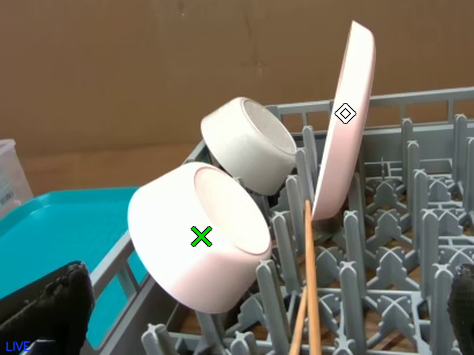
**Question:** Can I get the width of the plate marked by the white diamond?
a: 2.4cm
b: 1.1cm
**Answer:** a

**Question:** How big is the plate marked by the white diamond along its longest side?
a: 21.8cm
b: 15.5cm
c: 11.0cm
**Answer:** b

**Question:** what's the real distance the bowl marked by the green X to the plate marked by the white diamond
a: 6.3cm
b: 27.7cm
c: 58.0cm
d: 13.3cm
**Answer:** d

